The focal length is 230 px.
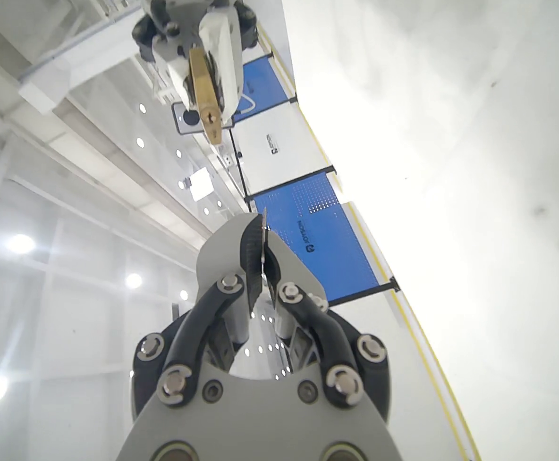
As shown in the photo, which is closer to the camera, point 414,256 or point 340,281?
point 414,256

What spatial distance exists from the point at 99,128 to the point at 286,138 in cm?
333.7

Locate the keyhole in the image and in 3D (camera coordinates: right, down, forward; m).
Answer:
(209, 117), at (-0.042, -0.068, 0.133)

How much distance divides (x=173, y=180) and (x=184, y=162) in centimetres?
93.4

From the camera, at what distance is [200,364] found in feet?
0.21

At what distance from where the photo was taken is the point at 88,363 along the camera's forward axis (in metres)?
2.73

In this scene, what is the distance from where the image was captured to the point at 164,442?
47 mm

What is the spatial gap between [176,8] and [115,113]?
5.40m

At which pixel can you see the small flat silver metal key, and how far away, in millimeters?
[263, 239], 120 millimeters

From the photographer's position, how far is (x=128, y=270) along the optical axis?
3.78 meters

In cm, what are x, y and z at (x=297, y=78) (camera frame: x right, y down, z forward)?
(4.9, -41.4, 61.1)

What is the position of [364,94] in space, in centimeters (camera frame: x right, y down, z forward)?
(11.7, -18.8, 31.3)

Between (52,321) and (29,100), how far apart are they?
3142mm

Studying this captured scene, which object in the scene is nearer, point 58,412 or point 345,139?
point 345,139

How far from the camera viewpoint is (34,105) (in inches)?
111.86

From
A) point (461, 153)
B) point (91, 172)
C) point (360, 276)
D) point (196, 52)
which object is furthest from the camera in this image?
point (91, 172)

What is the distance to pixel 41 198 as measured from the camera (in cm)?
289.6

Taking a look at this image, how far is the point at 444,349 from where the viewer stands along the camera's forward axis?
1.057 feet

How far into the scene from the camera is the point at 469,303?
0.24 m
